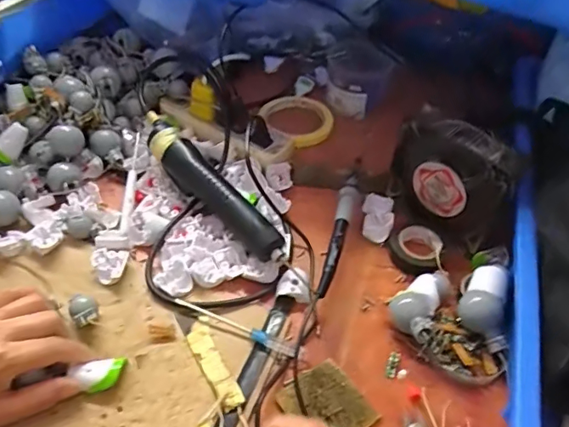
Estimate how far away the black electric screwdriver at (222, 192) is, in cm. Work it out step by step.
Edges: (147, 115), (284, 253)
Actual span parallel to the image plane ≈ 20.7 cm
Span in the image = sqrt((284 - 147)^2 + (253 - 115)^2) = 194 px
Focal length ≈ 500 px
Distance from the camera = focal length * actual span / span in the image = 500 * 20.7 / 194 = 53.4 cm
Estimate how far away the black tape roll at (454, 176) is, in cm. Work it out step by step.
Edges: (393, 159), (508, 202)
Actual span parallel to the image plane ≈ 12.7 cm
Span in the image = sqrt((508 - 393)^2 + (202 - 159)^2) = 123 px
Distance from the camera = focal length * actual span / span in the image = 500 * 12.7 / 123 = 51.6 cm
